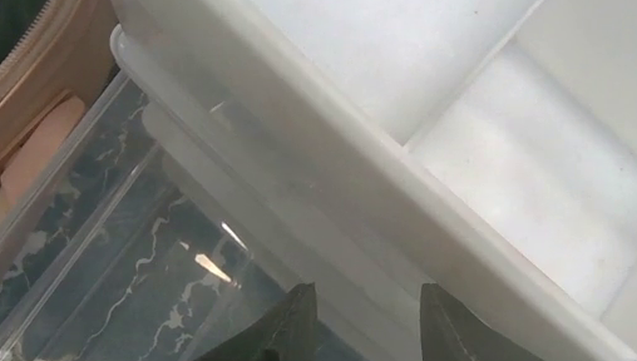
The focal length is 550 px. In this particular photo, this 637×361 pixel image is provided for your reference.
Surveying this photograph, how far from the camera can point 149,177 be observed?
12.66 inches

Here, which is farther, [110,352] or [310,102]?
[110,352]

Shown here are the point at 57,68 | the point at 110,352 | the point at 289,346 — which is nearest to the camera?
the point at 289,346

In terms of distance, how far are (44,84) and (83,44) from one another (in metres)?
0.024

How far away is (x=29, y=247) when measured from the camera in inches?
11.90

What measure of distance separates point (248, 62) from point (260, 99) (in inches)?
0.40

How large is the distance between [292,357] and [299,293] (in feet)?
0.081

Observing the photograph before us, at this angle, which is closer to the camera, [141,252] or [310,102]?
[310,102]

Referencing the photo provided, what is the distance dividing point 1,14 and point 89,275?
0.463 ft

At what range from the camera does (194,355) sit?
0.975 feet

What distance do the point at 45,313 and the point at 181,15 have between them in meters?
0.238

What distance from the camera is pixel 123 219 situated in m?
0.313

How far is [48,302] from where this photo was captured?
0.970 feet

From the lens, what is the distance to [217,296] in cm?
30.7

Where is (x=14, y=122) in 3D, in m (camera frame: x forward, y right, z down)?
(0.221, -0.115, -0.022)

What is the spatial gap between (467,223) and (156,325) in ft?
0.784

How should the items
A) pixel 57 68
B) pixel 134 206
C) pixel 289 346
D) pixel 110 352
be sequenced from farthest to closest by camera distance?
1. pixel 134 206
2. pixel 110 352
3. pixel 57 68
4. pixel 289 346

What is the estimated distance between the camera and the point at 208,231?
1.040 ft

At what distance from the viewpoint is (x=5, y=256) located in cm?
23.1

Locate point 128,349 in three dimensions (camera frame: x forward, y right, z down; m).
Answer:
(0.294, -0.100, 0.090)

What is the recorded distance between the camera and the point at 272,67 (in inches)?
4.17

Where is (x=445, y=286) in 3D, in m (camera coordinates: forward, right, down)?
(0.126, 0.030, 0.025)
